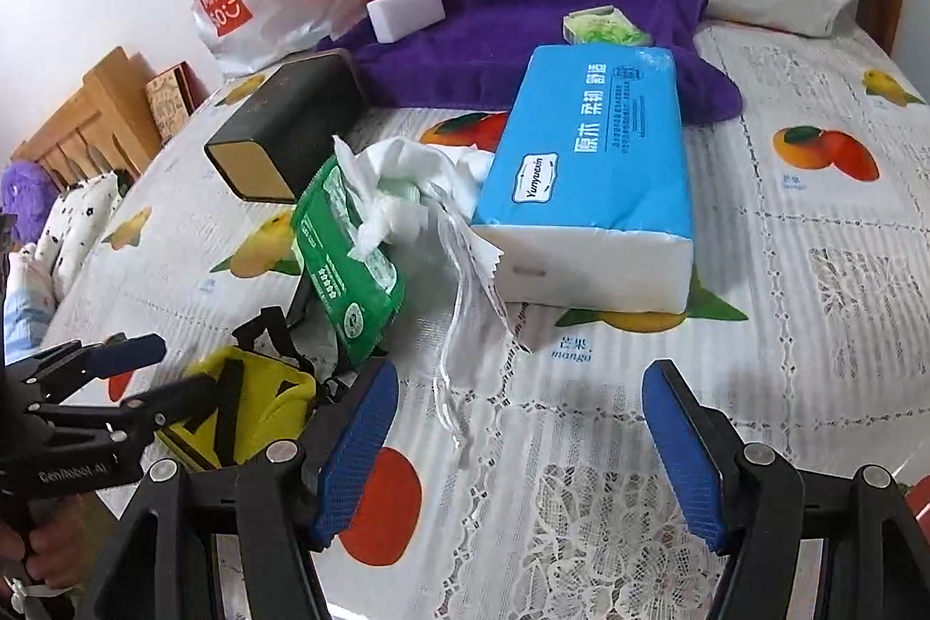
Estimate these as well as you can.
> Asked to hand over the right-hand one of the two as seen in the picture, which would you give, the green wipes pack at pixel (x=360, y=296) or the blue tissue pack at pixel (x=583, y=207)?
The blue tissue pack
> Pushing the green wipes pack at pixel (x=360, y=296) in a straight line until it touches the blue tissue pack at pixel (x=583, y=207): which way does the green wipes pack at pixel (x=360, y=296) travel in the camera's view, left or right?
Right
